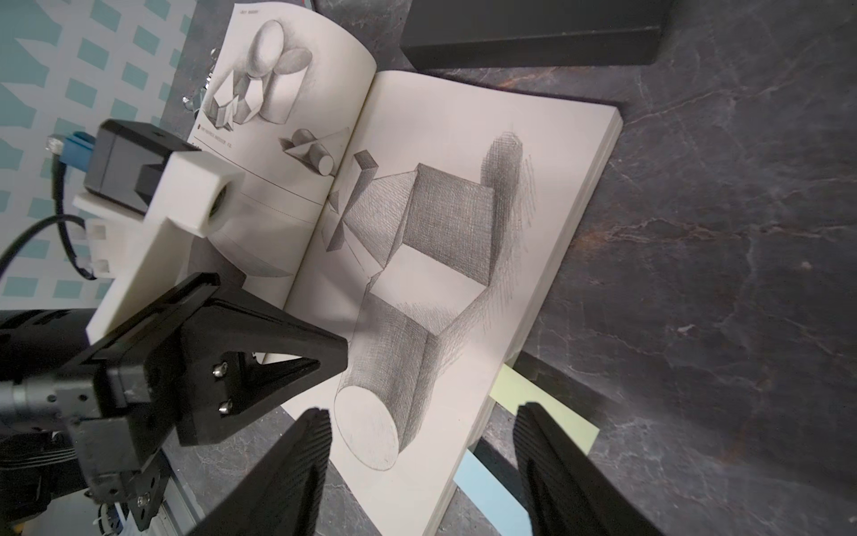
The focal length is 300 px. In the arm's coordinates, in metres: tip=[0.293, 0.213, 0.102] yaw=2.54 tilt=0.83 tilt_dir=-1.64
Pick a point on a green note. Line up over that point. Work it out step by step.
Green note: at (529, 385)
Going straight down, the gripper lands at: (496, 391)
Gap right in the picture ≈ 0.017 m
Gap up in the picture ≈ 0.003 m
Picture right, in the arm's axes = (cos(yaw), sin(yaw)) = (cos(2.54), sin(2.54)) = (-0.824, 0.566)
Picture up, in the arm's axes = (-sin(yaw), cos(yaw)) = (-0.566, -0.824)
Move = gap right * picture right + gap up * picture up = 0.017 * (-0.824, 0.566) + 0.003 * (-0.566, -0.824) = (-0.016, 0.007) m
New position = tip + move = (0.293, 0.213) + (-0.016, 0.007) = (0.277, 0.220) m
Length of the move = sqrt((-0.016)^2 + 0.007^2) = 0.017 m
Lined up to begin with (within 0.02 m)? 0.017 < 0.02, so yes
